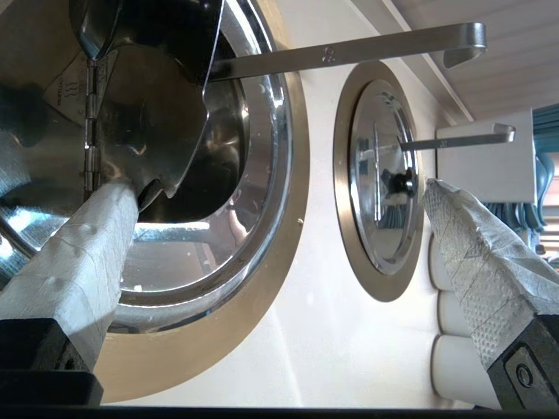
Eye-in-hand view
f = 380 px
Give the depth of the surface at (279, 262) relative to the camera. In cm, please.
Around 28.7 centimetres.
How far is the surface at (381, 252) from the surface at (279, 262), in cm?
I get 21.9 centimetres.
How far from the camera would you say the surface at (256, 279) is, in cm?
Maybe 26.2 centimetres.
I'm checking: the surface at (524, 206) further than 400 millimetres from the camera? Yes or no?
Yes
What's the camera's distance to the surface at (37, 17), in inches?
It's about 5.9 inches away.
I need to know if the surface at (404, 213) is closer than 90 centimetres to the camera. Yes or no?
Yes
